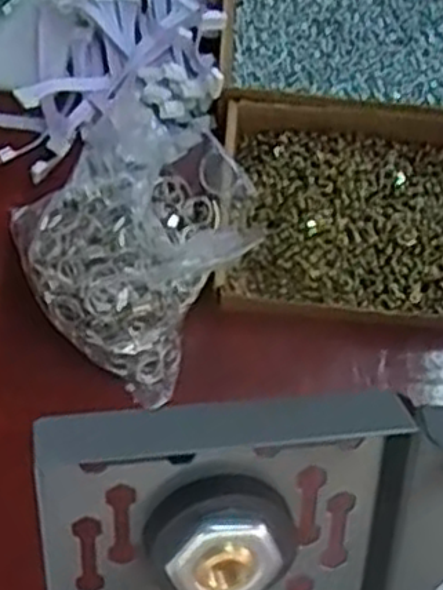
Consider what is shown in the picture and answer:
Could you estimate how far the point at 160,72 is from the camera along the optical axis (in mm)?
605

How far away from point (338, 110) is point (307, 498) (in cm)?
45.5

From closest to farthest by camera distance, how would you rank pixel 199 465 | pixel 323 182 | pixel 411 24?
1. pixel 199 465
2. pixel 323 182
3. pixel 411 24

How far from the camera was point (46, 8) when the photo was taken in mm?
644

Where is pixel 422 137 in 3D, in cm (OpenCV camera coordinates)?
(13.3, -10.3, 61.7)

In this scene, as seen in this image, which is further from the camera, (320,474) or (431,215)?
(431,215)

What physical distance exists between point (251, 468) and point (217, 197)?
1.328 feet

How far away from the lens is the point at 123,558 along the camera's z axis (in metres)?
0.182

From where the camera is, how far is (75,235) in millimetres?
537

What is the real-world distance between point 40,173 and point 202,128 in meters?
0.112

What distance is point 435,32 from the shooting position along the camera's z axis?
65.3 cm

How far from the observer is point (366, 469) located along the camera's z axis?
0.601 feet

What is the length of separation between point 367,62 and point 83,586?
532 mm

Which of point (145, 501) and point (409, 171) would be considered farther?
point (409, 171)

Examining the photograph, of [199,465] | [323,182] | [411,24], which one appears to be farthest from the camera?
[411,24]

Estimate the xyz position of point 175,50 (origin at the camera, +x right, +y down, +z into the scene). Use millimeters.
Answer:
(-30, -160, 618)

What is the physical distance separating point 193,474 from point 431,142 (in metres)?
0.491

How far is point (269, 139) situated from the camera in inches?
24.60

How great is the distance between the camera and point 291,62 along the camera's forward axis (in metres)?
0.649

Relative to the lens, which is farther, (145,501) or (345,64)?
(345,64)

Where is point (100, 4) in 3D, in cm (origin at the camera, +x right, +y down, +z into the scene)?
(-8.3, -19.5, 63.5)

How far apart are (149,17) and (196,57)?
0.154 feet

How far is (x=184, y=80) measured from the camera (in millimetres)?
606
